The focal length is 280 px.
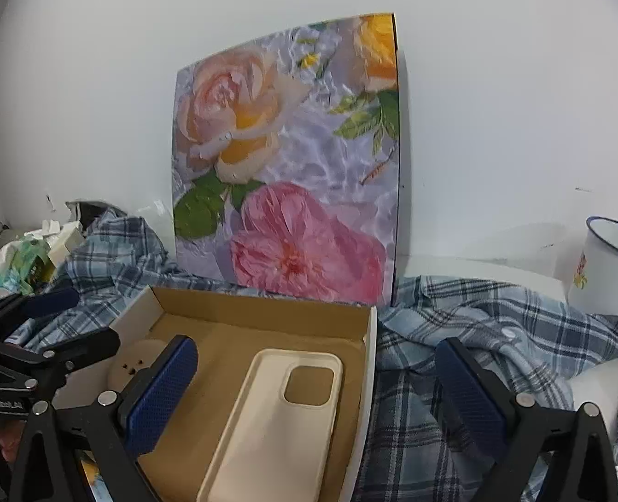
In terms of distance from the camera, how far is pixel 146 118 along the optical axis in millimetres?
396

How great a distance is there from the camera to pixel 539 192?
257 millimetres

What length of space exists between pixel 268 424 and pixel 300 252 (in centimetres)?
16.9

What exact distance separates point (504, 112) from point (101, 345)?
1.361 feet

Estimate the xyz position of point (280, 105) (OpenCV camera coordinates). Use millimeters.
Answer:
(-30, -149, 262)

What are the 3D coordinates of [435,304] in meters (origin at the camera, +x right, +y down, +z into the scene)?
(0.120, 0.050, 0.247)

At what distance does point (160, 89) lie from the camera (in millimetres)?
360

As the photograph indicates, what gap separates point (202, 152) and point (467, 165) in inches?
12.57

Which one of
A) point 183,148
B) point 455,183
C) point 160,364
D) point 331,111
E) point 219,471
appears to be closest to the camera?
point 160,364

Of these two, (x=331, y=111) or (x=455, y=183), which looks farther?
(x=455, y=183)

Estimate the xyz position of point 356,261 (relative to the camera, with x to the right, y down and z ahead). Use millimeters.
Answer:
(44, 10, 264)

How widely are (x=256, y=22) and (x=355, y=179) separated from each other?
0.26 metres

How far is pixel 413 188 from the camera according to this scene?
0.32 metres

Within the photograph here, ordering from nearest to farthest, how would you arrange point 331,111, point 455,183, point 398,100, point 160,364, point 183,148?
point 160,364, point 398,100, point 331,111, point 455,183, point 183,148

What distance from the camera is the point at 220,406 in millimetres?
188

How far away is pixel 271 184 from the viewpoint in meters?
0.29

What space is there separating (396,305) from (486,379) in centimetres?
19.7

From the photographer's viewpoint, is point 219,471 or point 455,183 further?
point 455,183

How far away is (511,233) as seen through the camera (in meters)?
0.30

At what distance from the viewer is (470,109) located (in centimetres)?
25.0

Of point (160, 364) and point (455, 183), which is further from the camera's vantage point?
point (455, 183)

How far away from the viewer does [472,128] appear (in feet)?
0.85

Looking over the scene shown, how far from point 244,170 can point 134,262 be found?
22.5 centimetres
